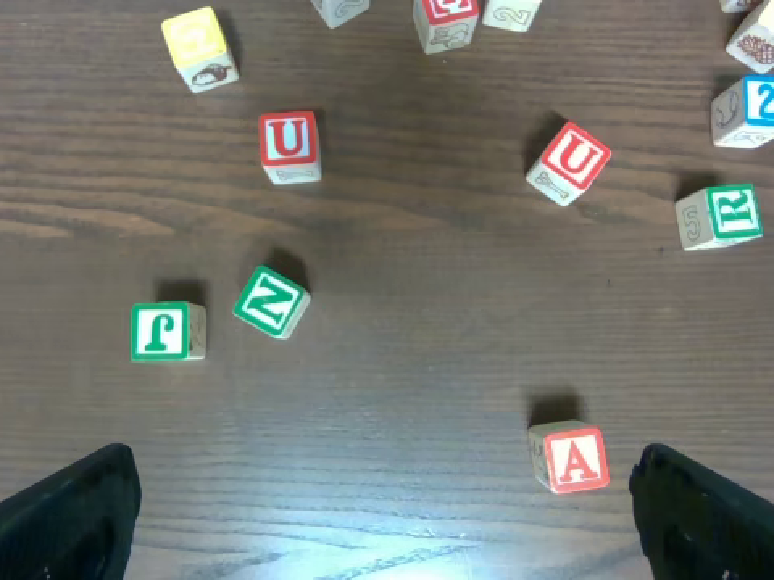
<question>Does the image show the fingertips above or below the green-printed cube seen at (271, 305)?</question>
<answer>below</answer>
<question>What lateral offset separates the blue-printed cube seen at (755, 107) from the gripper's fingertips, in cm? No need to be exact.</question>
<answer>21 cm to the right</answer>
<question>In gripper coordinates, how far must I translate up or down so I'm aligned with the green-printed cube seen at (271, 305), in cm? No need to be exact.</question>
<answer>5 cm down</answer>
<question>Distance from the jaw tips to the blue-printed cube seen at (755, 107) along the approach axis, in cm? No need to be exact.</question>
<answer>24 cm</answer>
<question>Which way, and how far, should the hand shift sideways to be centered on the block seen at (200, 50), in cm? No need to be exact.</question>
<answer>10 cm to the left</answer>
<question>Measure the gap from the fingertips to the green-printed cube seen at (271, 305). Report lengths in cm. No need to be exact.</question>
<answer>19 cm</answer>
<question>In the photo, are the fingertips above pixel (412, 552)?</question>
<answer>yes</answer>
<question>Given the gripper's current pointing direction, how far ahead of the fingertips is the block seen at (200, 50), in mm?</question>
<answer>248 mm</answer>
